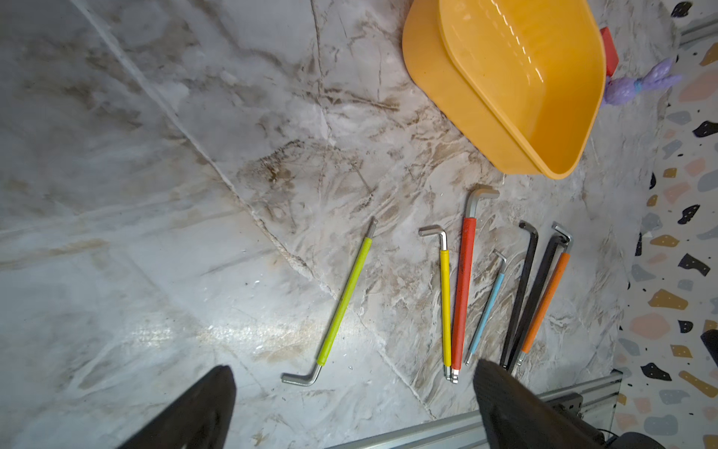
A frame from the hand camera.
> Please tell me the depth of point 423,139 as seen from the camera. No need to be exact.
268 mm
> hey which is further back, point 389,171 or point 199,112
Point 389,171
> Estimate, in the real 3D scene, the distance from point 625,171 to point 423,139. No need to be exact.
492 mm
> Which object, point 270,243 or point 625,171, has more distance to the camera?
Point 625,171
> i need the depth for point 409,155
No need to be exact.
262 mm
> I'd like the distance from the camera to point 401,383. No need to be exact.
292 mm
